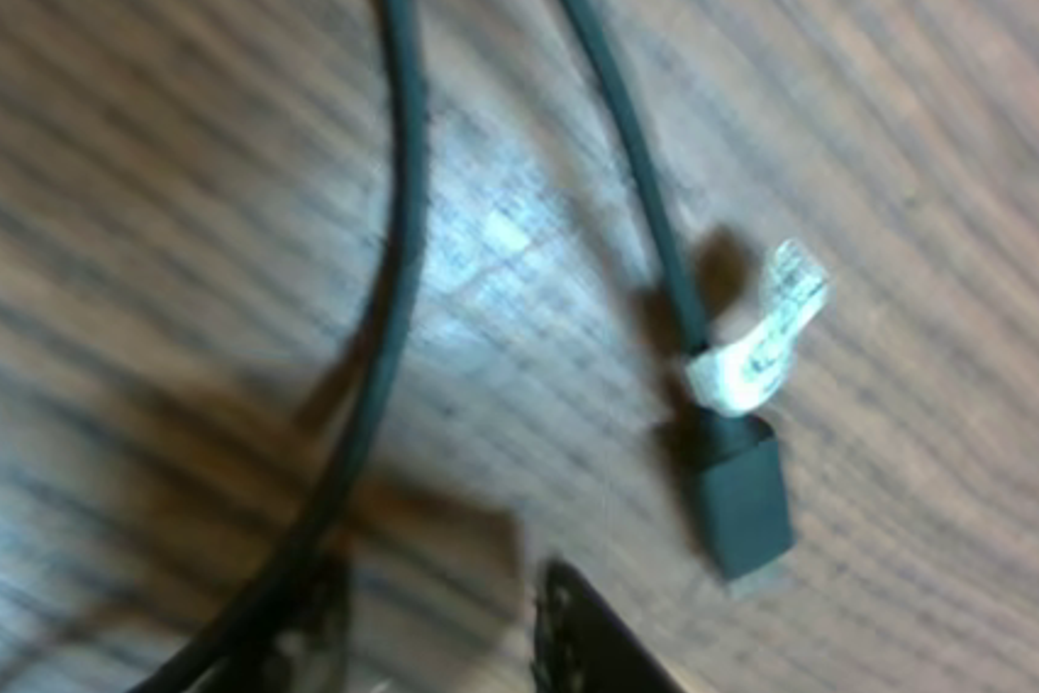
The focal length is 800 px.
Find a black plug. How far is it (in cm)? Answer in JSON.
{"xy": [735, 489], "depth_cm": 10.0}
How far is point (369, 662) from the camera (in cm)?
10.0
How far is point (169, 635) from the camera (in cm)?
9.3
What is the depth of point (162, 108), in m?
0.081
